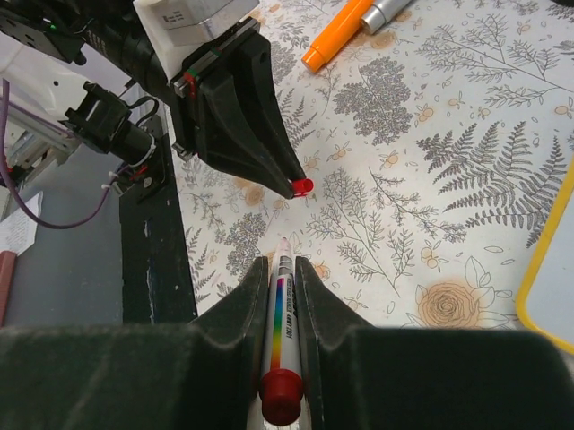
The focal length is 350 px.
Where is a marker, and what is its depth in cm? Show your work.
Position in the image: (345, 24)
Edge pixels: (329, 25), (347, 41)
Span in pixels = √((347 − 329)² + (41 − 25)²) = 24 px
Real span ≈ 3.1 cm
Depth = focal length × real span ÷ span in pixels = 350 × 3.1 ÷ 24 = 45.2 cm
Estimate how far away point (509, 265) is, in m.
0.26
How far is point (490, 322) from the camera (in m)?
0.25
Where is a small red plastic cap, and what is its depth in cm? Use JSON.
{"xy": [303, 185], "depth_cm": 28.8}
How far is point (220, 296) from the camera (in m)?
0.39
